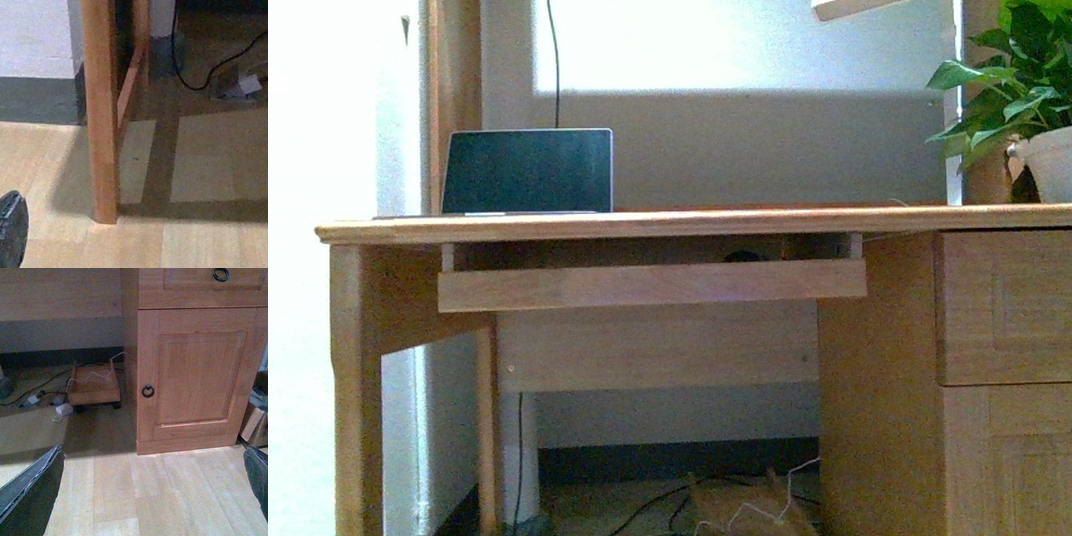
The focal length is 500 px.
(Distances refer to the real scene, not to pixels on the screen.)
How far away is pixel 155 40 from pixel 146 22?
81mm

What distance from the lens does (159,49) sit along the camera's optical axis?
1216 millimetres

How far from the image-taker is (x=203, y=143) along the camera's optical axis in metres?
0.995

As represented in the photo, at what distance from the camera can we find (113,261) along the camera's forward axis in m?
0.760

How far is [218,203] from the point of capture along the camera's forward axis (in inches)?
33.64

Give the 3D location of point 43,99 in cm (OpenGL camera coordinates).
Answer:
(-19.6, 7.6, -111.3)

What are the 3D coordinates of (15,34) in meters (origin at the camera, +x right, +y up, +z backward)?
(-0.246, 0.210, -1.065)

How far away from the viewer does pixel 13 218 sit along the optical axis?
9.5cm

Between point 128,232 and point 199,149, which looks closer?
point 128,232

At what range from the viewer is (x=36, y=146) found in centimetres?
101.5

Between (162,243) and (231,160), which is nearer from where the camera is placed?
(162,243)

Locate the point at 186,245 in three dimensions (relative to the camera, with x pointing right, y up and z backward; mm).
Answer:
(82, -171, -779)

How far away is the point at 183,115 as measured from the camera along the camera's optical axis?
1081mm

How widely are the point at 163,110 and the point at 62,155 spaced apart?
0.827 ft

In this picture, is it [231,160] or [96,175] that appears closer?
[96,175]

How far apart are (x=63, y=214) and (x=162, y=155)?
0.227 m

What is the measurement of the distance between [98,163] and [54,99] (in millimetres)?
384

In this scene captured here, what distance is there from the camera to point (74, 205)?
865 millimetres

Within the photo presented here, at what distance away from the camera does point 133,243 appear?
0.787 m

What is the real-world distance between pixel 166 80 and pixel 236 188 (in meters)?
0.419

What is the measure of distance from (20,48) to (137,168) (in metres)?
0.380
